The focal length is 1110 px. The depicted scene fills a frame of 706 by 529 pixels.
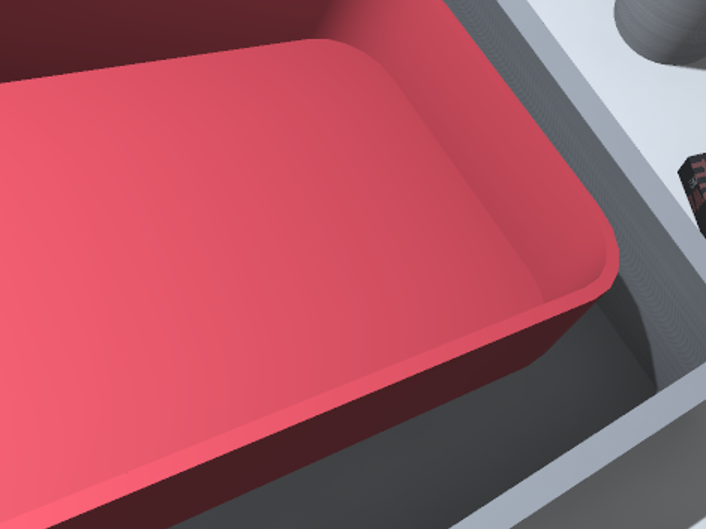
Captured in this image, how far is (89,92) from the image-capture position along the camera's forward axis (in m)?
0.422

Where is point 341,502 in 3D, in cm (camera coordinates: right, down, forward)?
(-0.5, 10.9, 52.0)

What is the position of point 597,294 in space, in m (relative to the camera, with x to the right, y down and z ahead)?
(0.089, 0.011, 0.402)

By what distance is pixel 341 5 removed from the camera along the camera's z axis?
48.0 cm

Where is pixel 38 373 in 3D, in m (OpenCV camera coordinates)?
(-0.097, 0.033, 0.349)

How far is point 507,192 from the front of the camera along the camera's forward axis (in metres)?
0.461

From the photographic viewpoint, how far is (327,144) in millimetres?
458

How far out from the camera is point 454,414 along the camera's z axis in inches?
20.99

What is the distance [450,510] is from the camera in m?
0.519

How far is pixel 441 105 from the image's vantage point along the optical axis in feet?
1.572

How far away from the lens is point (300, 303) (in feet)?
1.329

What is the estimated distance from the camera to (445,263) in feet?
1.463
